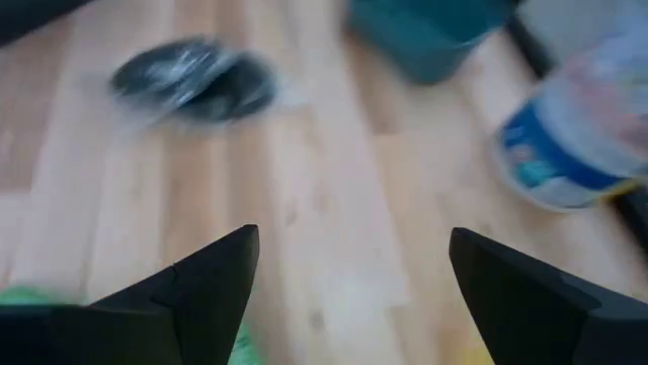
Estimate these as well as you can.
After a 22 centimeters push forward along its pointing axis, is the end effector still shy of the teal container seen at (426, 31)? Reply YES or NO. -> YES
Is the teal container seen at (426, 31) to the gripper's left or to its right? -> Right
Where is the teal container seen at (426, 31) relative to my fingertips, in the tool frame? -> 11.2 centimeters right; 8.9 centimeters up; 33.4 centimeters forward
